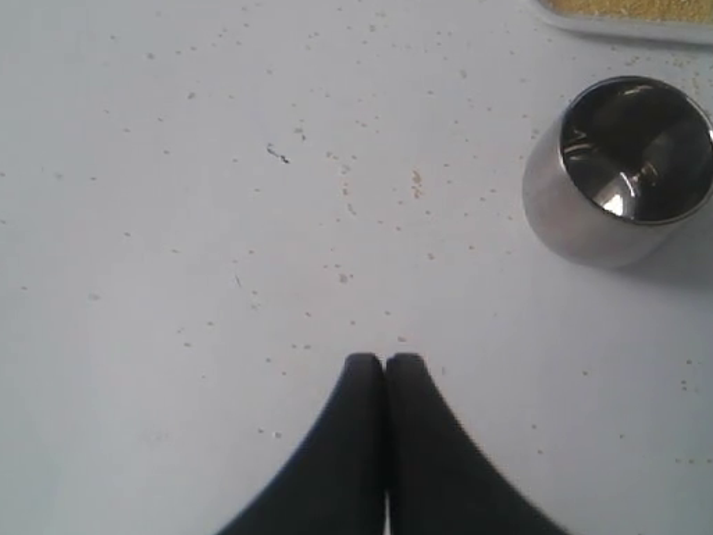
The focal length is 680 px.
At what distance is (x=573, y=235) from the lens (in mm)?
297

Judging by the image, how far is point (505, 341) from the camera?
32.8 cm

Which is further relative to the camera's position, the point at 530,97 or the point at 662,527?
the point at 530,97

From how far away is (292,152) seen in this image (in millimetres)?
354

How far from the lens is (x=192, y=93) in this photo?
14.30 inches

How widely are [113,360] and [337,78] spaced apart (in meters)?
0.182

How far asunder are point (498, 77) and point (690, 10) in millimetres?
114

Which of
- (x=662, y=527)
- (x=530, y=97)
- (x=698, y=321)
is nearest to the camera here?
(x=662, y=527)

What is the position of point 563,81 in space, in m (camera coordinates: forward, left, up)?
(0.365, -0.113, 0.101)

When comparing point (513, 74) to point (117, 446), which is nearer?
point (117, 446)

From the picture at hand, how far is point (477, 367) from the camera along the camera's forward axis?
32.5 cm

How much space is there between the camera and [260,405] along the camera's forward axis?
320 mm

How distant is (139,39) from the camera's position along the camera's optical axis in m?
0.371

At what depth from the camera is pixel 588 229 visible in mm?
286

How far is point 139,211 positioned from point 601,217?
0.220 metres

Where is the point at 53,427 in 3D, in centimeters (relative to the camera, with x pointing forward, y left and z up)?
(31.8, 13.5, -7.1)

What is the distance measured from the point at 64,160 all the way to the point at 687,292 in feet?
1.045

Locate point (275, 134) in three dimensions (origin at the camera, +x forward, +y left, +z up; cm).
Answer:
(35.7, 4.2, 7.0)

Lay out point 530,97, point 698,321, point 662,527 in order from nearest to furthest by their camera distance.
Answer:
point 662,527
point 698,321
point 530,97

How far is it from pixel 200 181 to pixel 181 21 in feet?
0.317

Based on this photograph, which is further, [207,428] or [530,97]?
[530,97]

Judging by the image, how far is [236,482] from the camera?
310 mm

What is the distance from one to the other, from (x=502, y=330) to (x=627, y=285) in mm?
67
